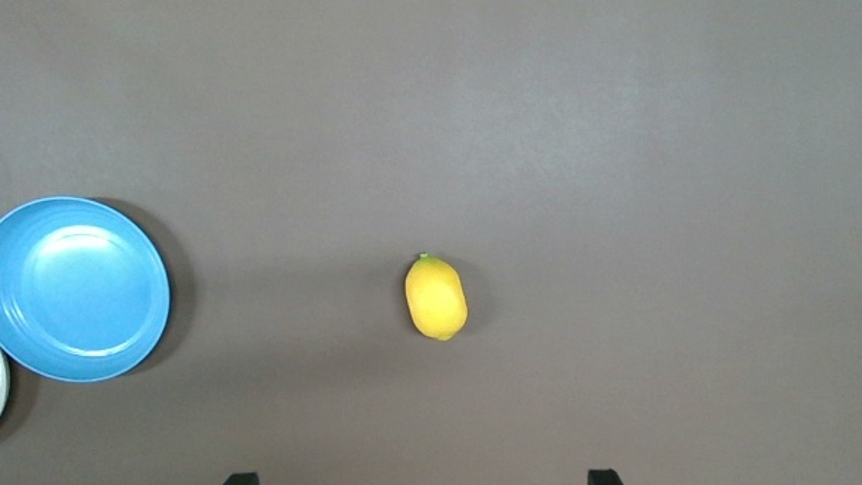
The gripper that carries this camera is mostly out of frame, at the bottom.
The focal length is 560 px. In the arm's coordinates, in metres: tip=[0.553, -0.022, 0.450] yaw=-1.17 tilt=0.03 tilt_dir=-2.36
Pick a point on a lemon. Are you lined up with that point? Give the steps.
Lemon: at (435, 294)
Spot straight below the gripper: (443, 280)
Error right in the picture ≈ -0.009 m
Error up in the picture ≈ -0.014 m
Picture right, in the arm's axes = (cos(yaw), sin(yaw)) = (cos(-1.17), sin(-1.17)) = (0.390, -0.921)
Picture up, in the arm's axes = (-sin(yaw), cos(yaw)) = (0.921, 0.390)
Move = error right × picture right + error up × picture up = -0.009 × (0.390, -0.921) + (-0.014) × (0.921, 0.390) = (-0.016, 0.003) m
New position = tip + move = (0.553, -0.022) + (-0.016, 0.003) = (0.537, -0.019) m
Distance to move = √((-0.016)² + 0.003²) = 0.016 m
Lined up (within 0.02 m)? 0.016 < 0.02, so yes
